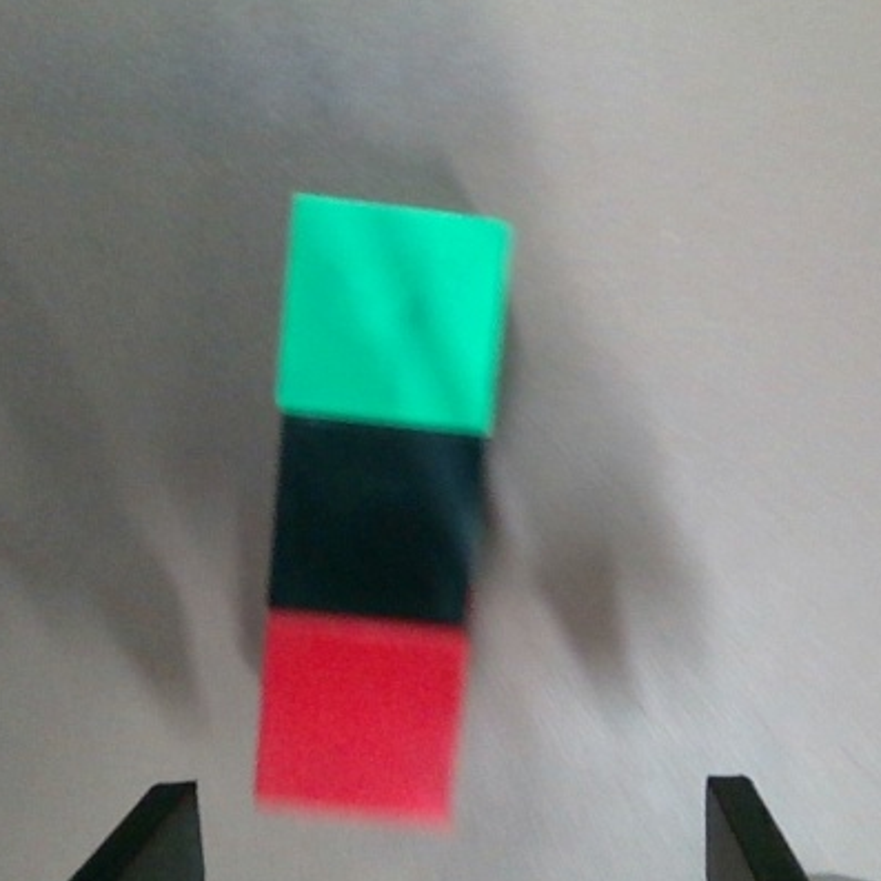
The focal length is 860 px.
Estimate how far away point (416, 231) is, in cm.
13.7
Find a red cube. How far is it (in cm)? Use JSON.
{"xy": [362, 711], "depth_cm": 14.5}
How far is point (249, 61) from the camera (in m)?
0.170
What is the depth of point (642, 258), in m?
0.178
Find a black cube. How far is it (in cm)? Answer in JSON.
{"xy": [373, 522], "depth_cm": 14.3}
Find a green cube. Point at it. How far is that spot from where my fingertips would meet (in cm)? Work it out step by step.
Where the fingertips would meet: pixel (454, 793), depth: about 16.4 cm
Green cube: pixel (396, 311), depth: about 13.8 cm
Forward = object depth - fingertip depth = 13.8 - 16.4 = -2.6 cm
Right of the fingertips: about -0.8 cm
Down from the fingertips: about -8.7 cm
Straight-line distance = sqrt(forward^2 + right^2 + down^2) = sqrt((-2.6)^2 + (-0.8)^2 + (-8.7)^2) = 9.1 cm
